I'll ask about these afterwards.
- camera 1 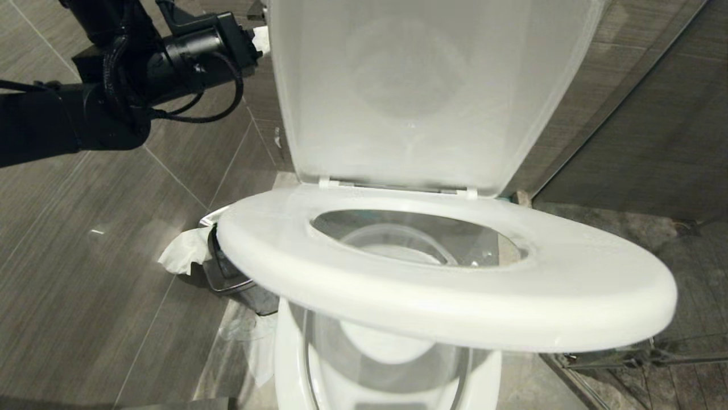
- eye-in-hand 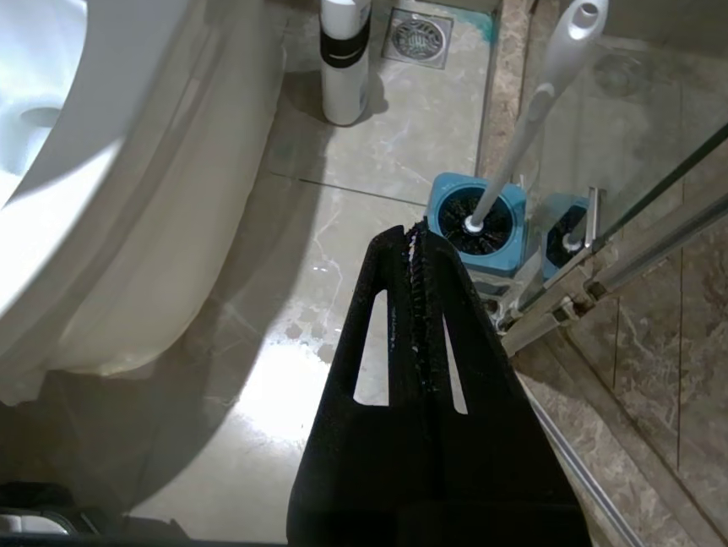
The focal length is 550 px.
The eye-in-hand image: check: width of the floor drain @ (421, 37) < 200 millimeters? Yes.
